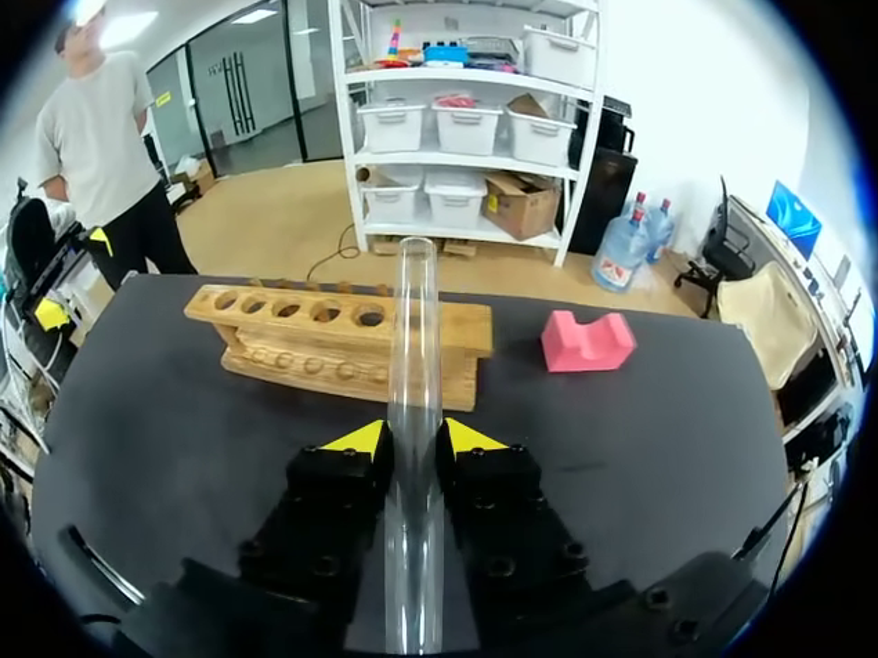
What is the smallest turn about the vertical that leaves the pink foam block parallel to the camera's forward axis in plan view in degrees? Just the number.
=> 90
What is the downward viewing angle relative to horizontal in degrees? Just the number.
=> 51
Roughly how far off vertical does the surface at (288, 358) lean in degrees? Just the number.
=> 80
